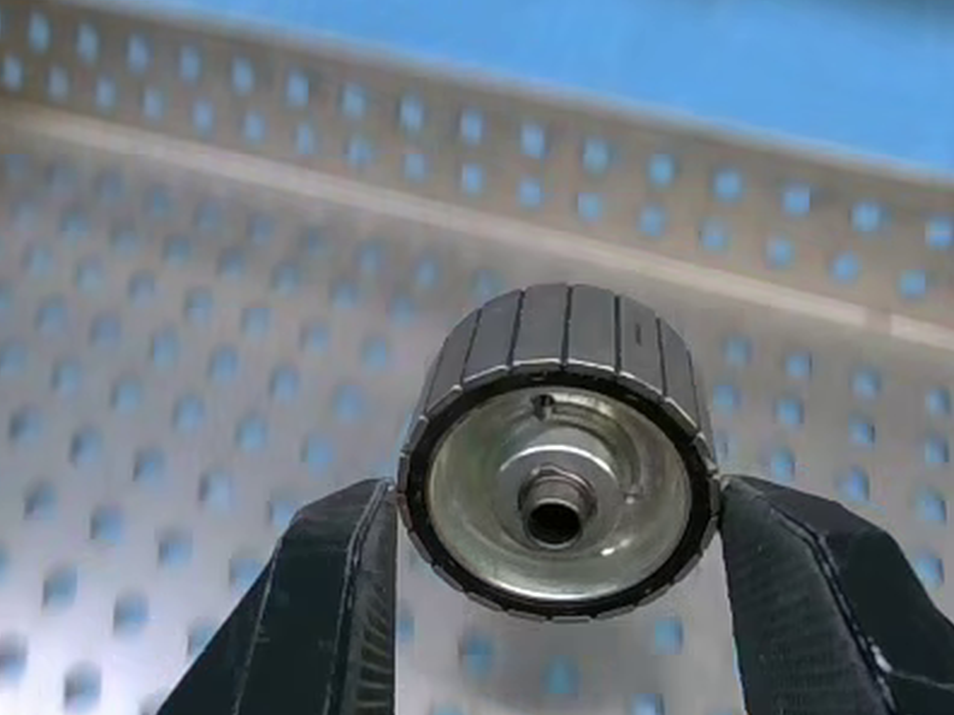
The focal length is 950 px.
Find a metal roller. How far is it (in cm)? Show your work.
Location: (555, 465)
Opposite edges: (557, 285), (557, 617)
Size in the image = 617 - 285 = 332 px
Physical size ≈ 3.9 cm
Distance = focal length × physical size / size in the image = 950 × 3.9 / 332 = 11.2 cm
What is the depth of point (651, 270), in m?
0.21
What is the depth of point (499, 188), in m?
0.22
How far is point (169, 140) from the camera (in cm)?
23.9
